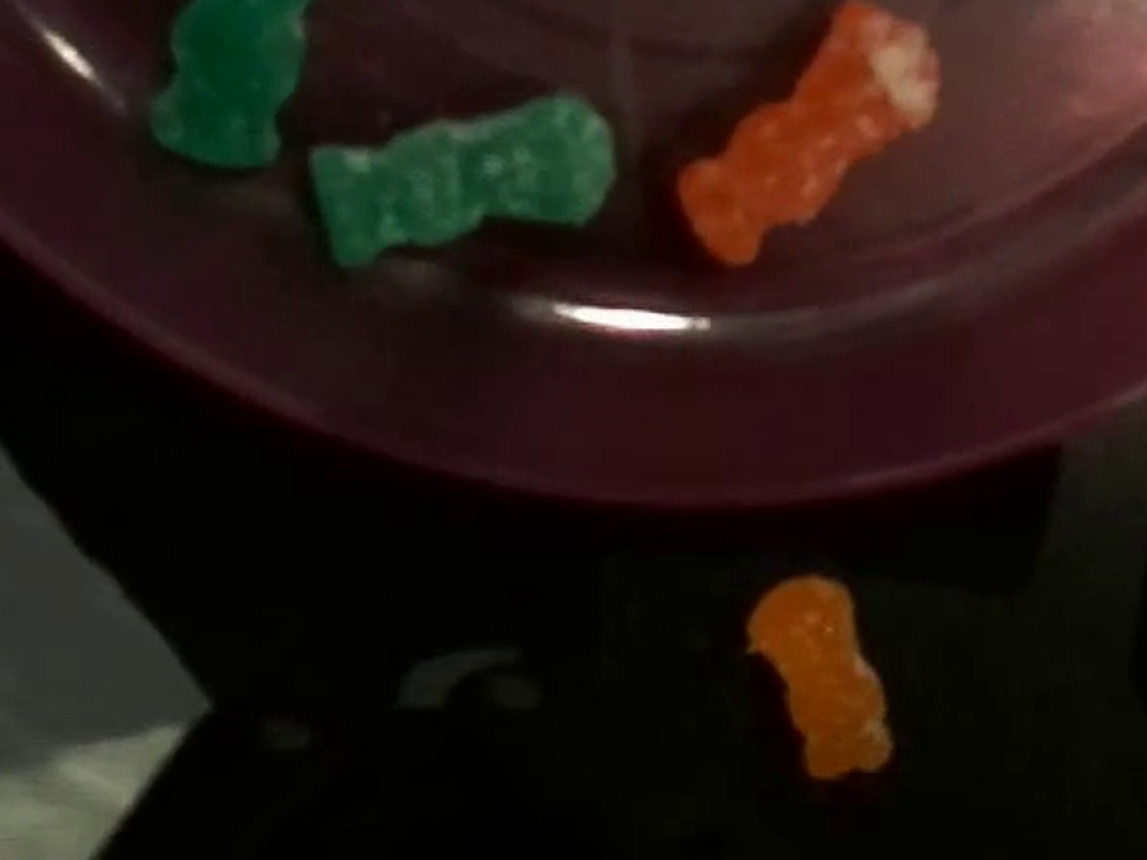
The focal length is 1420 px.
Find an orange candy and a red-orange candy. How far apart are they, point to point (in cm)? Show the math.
Orange candy: pixel (819, 681), depth ~ 17.6 cm
Red-orange candy: pixel (811, 128), depth ~ 14.3 cm
Offset across the image ~ 6.1 cm
Depth offset = 17.6 - 14.3 = 3.3 cm
Straight-line distance = sqrt(offset across the image**2 + depth offset**2) = sqrt(6.1**2 + 3.3**2) = 6.9 cm
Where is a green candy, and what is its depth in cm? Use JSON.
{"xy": [255, 4], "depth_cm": 13.1}
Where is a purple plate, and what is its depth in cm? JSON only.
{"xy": [605, 418], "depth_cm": 14.6}
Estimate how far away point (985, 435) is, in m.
0.147
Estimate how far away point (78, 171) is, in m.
0.131
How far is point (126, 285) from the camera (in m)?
0.129
